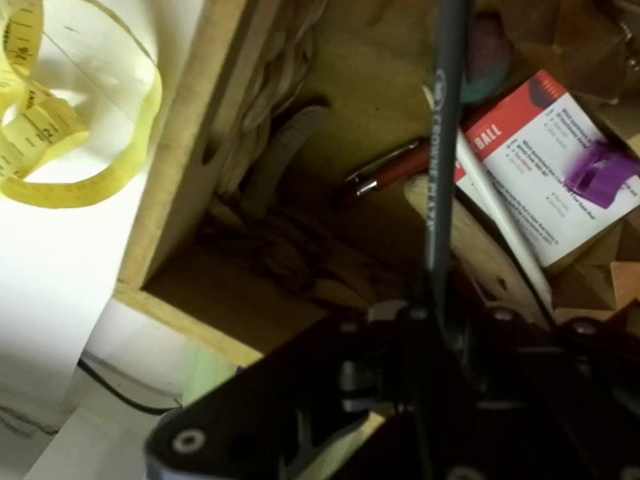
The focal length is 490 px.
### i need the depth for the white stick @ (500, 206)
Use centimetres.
Roughly 24.0 centimetres

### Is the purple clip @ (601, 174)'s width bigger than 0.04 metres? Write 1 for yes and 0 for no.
0

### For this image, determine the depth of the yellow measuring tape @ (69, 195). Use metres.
Roughly 0.258 metres

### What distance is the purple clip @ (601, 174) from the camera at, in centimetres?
Roughly 22.3 centimetres

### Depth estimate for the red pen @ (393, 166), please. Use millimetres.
Roughly 245 millimetres

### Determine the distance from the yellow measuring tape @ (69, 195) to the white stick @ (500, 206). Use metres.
Roughly 0.222 metres

